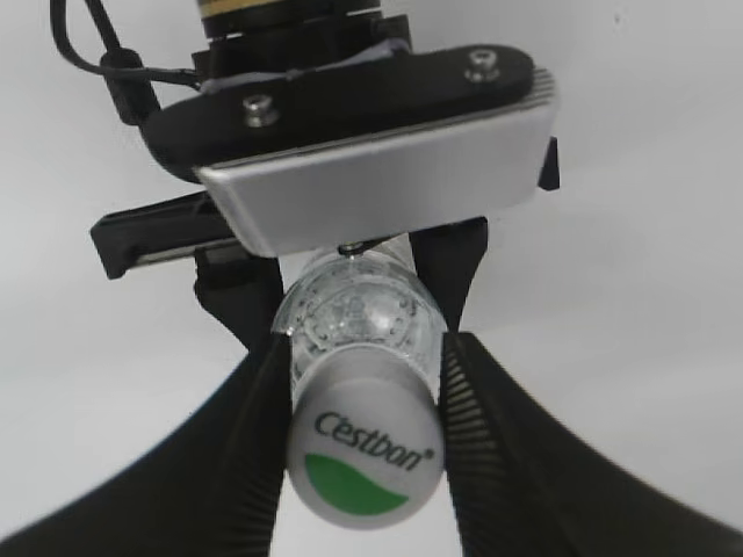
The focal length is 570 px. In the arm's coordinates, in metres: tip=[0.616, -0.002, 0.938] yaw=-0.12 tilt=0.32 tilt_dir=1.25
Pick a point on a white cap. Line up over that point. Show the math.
White cap: pixel (362, 458)
Going straight down, the gripper lands at: (368, 376)
Gap right in the image ~ -0.003 m
Gap up in the image ~ -0.010 m
Image right, in the arm's axes = (cos(yaw), sin(yaw)) = (cos(-0.12), sin(-0.12)) = (0.993, -0.120)
Image up, in the arm's axes = (-sin(yaw), cos(yaw)) = (0.120, 0.993)
Move = gap right * image right + gap up * image up = -0.003 * (0.993, -0.120) + (-0.010) * (0.120, 0.993) = (-0.004, -0.010) m
New position = tip + move = (0.616, -0.002) + (-0.004, -0.010) = (0.612, -0.012) m
Distance to move = sqrt((-0.004)**2 + (-0.010)**2) = 0.011 m
Lined up before moving (within 0.02 m)? 0.011 < 0.02, so yes
